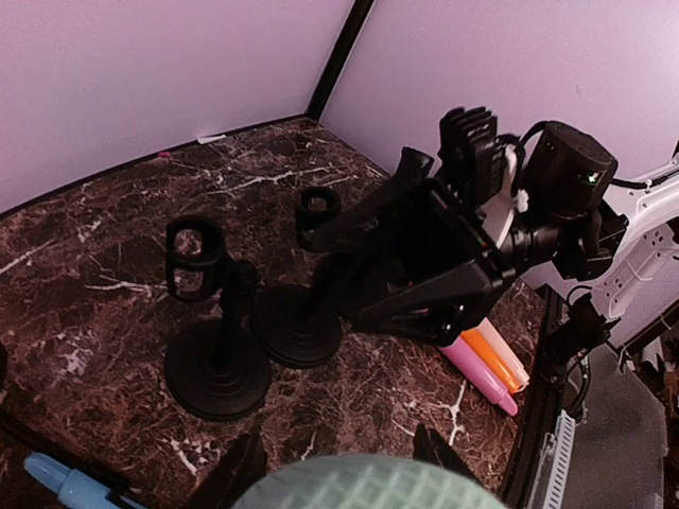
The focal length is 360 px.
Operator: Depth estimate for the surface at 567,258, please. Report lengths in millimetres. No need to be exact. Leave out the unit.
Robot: 273
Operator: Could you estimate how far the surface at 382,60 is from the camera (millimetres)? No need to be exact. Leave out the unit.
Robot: 765
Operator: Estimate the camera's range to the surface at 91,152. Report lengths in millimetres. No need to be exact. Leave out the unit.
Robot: 456
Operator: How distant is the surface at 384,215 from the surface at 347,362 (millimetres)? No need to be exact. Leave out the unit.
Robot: 226
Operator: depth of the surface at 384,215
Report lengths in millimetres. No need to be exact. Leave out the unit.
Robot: 264
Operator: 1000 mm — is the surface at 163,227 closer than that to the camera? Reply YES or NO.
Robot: YES.
